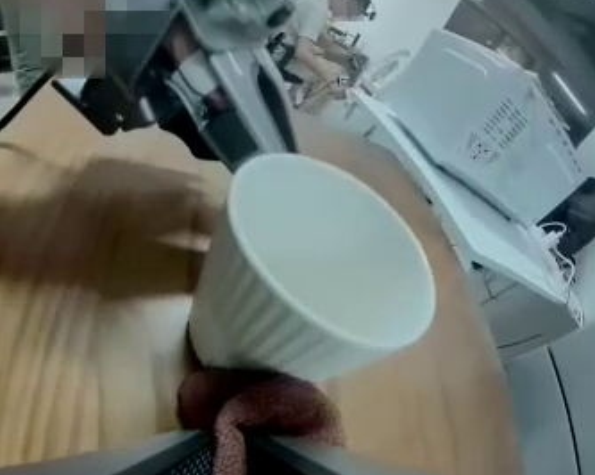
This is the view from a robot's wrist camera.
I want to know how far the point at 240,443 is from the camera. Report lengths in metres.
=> around 0.081 metres
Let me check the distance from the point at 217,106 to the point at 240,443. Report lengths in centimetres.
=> around 15.7 centimetres
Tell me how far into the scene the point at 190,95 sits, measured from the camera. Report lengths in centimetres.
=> around 13.2 centimetres
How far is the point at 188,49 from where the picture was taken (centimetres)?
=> around 11.2 centimetres
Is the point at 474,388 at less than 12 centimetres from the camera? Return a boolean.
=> false
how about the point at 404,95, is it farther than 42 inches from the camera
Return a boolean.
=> false
